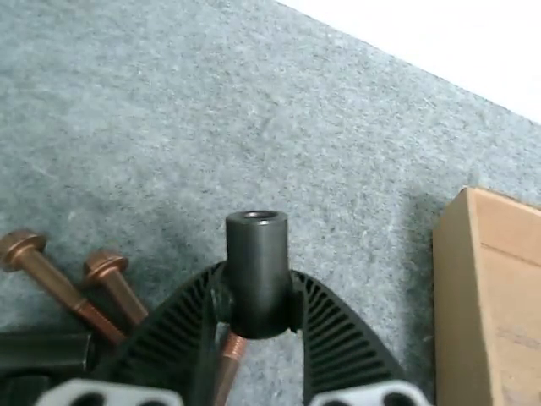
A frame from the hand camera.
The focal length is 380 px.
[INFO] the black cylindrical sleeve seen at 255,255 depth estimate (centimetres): 11.0
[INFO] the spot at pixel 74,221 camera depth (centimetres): 18.9
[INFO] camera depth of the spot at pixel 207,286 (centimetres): 11.1
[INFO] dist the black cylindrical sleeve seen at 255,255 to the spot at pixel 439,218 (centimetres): 16.7
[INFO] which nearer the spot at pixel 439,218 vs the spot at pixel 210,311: spot at pixel 210,311
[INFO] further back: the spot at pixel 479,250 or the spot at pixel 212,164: spot at pixel 212,164
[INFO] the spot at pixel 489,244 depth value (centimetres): 24.5
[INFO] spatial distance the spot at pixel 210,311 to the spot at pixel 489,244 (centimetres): 20.8
